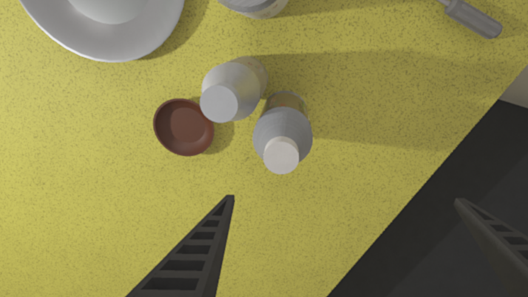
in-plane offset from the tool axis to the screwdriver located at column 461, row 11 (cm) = right 16, up 7
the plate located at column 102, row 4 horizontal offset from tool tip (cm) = left 24
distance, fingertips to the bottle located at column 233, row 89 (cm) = 13
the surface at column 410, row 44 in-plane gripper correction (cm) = right 12, up 3
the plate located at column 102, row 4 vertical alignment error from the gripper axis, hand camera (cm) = up 8
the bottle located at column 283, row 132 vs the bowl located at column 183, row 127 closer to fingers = bottle
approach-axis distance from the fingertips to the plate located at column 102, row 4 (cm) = 25
